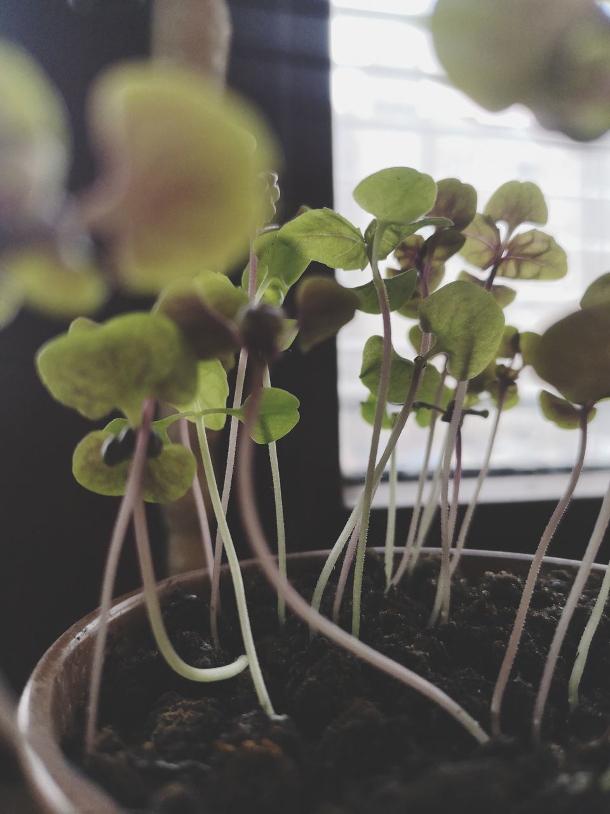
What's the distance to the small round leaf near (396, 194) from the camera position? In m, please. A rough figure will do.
From the lens, the small round leaf near (396, 194) is about 0.07 m away.
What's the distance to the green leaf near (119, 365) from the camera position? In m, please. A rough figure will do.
From the lens, the green leaf near (119, 365) is about 0.06 m away.
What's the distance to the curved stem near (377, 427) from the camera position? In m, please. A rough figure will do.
From the lens, the curved stem near (377, 427) is about 0.08 m away.
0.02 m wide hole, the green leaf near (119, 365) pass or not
yes
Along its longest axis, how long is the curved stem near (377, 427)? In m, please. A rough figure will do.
Measured end to end, the curved stem near (377, 427) is approximately 0.04 m.
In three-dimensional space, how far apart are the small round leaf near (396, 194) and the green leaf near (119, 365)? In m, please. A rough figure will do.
Between the small round leaf near (396, 194) and the green leaf near (119, 365), the distance is 0.03 m.
